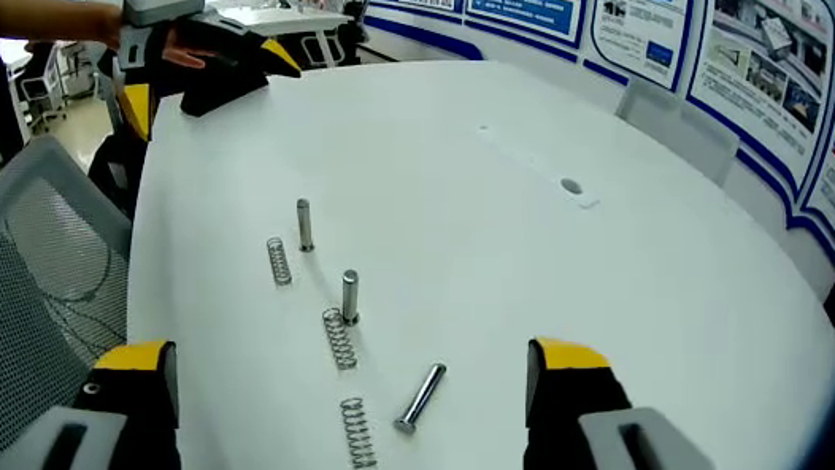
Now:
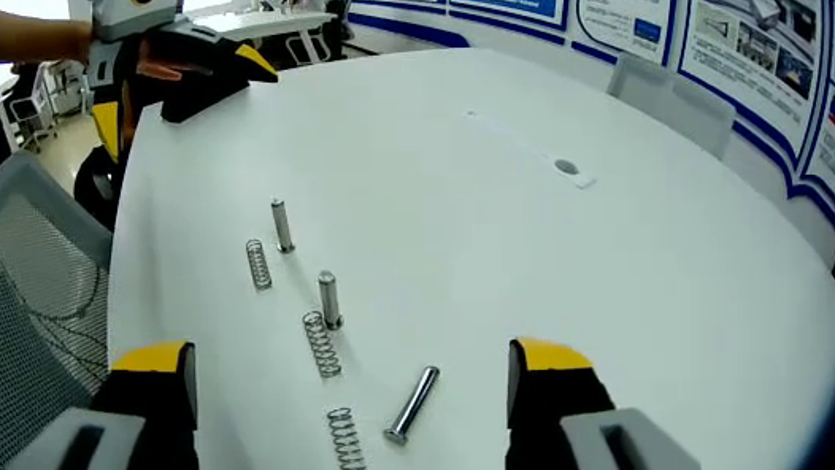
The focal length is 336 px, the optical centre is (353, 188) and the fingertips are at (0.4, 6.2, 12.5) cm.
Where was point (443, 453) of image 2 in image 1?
[449, 444]
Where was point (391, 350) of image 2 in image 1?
[402, 345]
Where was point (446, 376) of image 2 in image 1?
[452, 373]
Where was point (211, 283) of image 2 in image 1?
[232, 277]
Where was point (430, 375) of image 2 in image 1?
[438, 371]
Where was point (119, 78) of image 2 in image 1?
[149, 62]
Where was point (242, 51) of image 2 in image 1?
[267, 45]
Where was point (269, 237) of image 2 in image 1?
[289, 236]
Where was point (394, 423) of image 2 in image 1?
[403, 413]
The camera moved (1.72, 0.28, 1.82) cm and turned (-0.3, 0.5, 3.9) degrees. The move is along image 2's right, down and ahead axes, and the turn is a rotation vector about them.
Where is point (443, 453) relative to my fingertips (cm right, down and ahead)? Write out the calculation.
Same point in image 1: (449, 444)
Lens distortion: too large to triangulate
Depth by eye ≈ 15.4 cm
Right of the camera ≈ 5.6 cm
Down from the camera ≈ 16.4 cm
Offset = (right, down, depth) - fingertips = (5.6, 16.4, 15.4) - (0.4, 6.2, 12.5) = (5.2, 10.2, 2.9) cm
Is that point where the fingertips would close? no
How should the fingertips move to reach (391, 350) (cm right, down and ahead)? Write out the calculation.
Same point in image 1: (402, 345)
Lens distortion: too large to triangulate
Depth by eye ≈ 22.3 cm
Right of the camera ≈ 2.8 cm
Down from the camera ≈ 11.8 cm
Offset = (right, down, depth) - fingertips = (2.8, 11.8, 22.3) - (0.4, 6.2, 12.5) = (2.4, 5.6, 9.8) cm
Is that point where the fingertips would close? no
